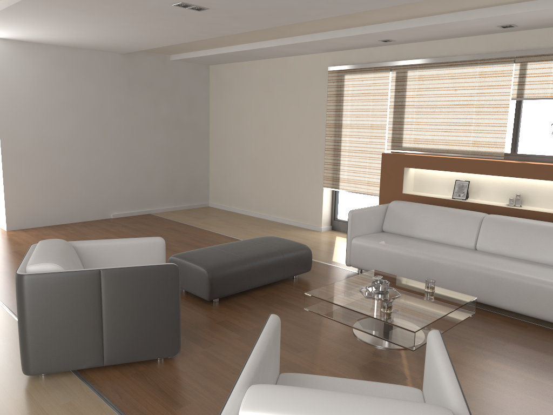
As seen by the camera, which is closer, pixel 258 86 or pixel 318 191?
pixel 318 191

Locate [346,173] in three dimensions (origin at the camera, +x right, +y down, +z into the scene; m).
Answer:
(0.95, -0.46, 6.53)

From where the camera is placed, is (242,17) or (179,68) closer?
(242,17)

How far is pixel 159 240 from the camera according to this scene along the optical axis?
359 centimetres

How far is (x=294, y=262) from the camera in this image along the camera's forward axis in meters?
4.61

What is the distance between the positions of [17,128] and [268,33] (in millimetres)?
3589

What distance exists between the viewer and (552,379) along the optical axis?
298 centimetres

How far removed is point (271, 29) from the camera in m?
5.50

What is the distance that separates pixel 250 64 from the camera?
7.68m

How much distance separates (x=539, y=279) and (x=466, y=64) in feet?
8.47

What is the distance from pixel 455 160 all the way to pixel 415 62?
1.27 m

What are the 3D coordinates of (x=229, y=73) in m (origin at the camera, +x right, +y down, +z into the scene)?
(-0.79, -2.25, 8.07)

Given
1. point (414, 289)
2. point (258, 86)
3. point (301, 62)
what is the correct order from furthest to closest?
point (258, 86) > point (301, 62) > point (414, 289)

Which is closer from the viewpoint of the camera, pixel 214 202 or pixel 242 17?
pixel 242 17

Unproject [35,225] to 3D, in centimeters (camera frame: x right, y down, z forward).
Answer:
(-339, 25, 674)

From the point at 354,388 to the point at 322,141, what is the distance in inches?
197

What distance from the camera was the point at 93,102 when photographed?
707cm

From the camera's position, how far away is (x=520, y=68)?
15.9 feet

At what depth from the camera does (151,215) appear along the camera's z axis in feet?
25.7

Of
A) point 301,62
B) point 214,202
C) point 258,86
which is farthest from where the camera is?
point 214,202

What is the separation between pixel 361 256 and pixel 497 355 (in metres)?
1.83

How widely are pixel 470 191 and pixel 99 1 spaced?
4.30 m

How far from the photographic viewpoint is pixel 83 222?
7.13m
